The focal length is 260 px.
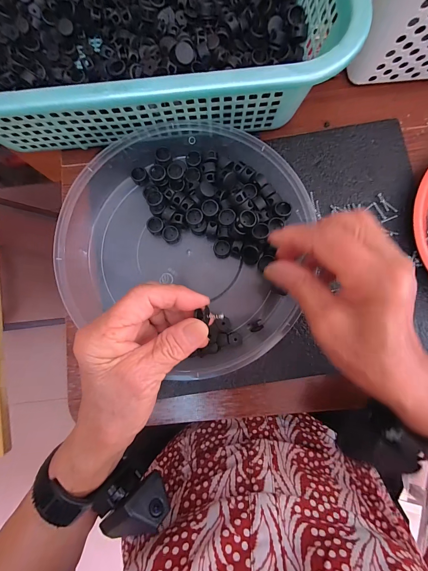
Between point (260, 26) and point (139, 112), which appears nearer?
point (139, 112)

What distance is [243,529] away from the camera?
20.7 centimetres

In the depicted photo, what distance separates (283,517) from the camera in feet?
0.703

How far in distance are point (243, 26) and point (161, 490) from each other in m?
0.438

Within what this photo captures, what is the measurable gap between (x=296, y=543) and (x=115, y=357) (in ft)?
0.655

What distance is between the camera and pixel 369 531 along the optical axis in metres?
0.209

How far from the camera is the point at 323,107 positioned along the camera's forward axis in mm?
301

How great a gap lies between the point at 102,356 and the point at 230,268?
15.5 centimetres

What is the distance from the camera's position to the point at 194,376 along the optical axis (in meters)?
0.224

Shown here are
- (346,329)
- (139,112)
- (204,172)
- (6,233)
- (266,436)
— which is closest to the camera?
(346,329)

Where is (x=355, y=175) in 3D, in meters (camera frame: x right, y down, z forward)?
(0.149, -0.115, 0.277)

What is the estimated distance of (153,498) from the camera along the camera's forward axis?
198mm

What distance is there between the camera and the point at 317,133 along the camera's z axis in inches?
11.24

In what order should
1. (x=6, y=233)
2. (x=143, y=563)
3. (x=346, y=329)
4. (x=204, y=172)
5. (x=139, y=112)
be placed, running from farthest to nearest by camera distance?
(x=6, y=233) > (x=204, y=172) > (x=139, y=112) > (x=143, y=563) > (x=346, y=329)

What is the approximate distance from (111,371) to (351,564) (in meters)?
0.210

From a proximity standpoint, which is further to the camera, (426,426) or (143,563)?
(143,563)

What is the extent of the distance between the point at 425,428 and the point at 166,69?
0.340 m

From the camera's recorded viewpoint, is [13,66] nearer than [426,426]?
No

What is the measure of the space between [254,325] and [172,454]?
8.10 inches

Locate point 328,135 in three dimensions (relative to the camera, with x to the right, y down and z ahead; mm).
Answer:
(123, -162, 285)

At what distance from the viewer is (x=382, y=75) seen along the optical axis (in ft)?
0.922

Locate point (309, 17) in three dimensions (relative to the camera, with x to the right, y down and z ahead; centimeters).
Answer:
(9.1, -25.6, 25.2)

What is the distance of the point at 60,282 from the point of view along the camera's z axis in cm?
24.1
